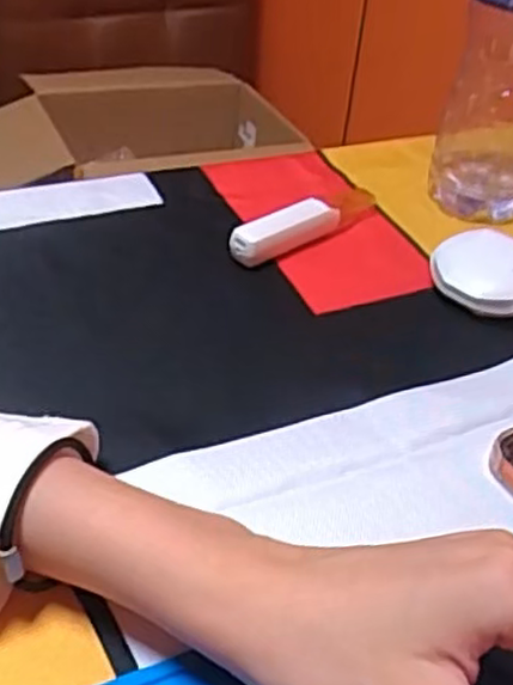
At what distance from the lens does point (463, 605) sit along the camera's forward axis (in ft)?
0.711

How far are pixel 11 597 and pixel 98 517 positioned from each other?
0.050 metres

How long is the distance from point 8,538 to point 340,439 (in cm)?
15.3

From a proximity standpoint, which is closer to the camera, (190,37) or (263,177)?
(263,177)

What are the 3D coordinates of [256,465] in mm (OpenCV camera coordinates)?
(0, 51, 343)

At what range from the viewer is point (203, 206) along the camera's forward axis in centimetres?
52.2

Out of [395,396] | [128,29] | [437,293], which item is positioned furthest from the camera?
[128,29]

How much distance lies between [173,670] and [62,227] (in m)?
0.294

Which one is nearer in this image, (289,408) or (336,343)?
(289,408)

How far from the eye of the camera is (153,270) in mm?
465

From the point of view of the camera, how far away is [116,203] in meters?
0.508

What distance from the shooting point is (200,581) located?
0.243 m

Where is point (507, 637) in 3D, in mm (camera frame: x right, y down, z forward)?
(65, 77, 216)

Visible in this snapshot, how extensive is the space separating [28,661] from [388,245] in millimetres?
321

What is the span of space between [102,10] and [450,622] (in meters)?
1.200

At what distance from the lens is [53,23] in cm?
124.2

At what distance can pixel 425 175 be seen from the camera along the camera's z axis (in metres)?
0.564

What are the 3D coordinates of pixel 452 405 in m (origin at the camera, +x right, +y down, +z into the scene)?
(0.089, 0.029, 0.386)

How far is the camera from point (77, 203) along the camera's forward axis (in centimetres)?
50.2

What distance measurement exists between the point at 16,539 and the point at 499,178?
39.9cm

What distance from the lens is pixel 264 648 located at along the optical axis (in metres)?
0.231

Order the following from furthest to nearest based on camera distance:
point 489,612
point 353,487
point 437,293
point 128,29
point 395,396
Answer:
point 128,29
point 437,293
point 395,396
point 353,487
point 489,612

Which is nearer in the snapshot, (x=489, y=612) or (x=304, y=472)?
(x=489, y=612)
